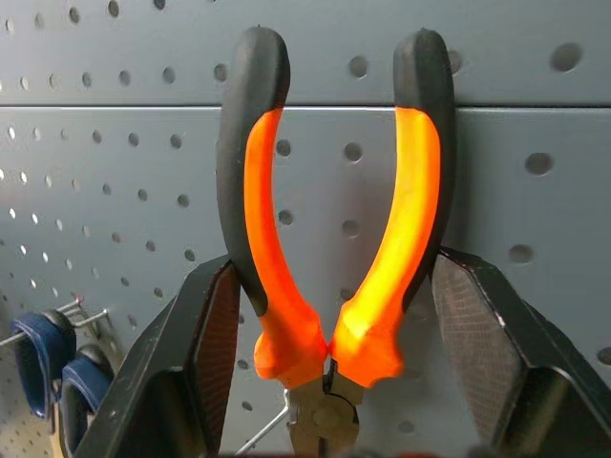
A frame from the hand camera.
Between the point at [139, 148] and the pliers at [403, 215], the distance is 0.117 m.
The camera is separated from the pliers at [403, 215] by 0.084 m.
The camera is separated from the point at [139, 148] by 0.154 m.
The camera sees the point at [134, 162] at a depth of 0.158 m.
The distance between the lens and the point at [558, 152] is 0.089 m.
